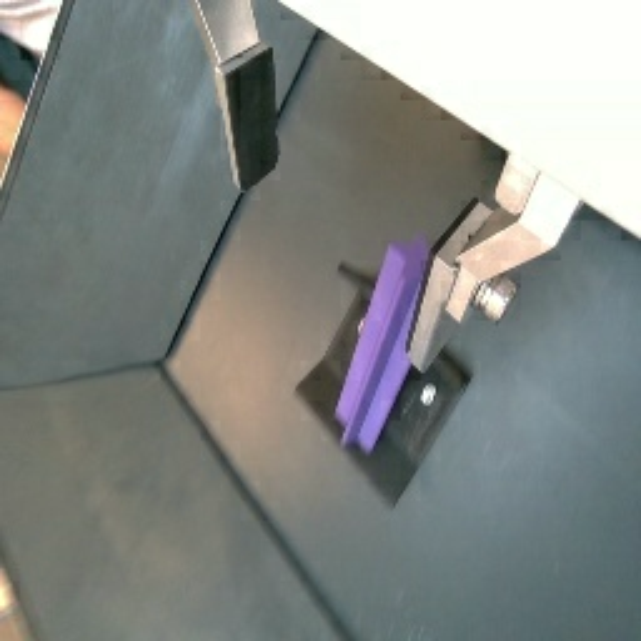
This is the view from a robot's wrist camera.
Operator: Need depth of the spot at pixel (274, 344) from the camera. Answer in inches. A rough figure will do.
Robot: Maybe 17 inches.
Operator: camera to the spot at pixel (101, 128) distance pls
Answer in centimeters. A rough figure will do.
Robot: Depth: 40 centimeters.
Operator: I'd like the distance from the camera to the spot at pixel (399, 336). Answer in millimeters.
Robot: 280 millimeters or so.
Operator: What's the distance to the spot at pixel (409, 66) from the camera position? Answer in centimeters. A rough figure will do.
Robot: 8 centimeters.
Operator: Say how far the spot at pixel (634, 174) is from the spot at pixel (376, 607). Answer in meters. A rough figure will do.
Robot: Approximately 0.38 meters.
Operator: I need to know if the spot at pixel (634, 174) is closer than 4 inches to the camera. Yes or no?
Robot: Yes.
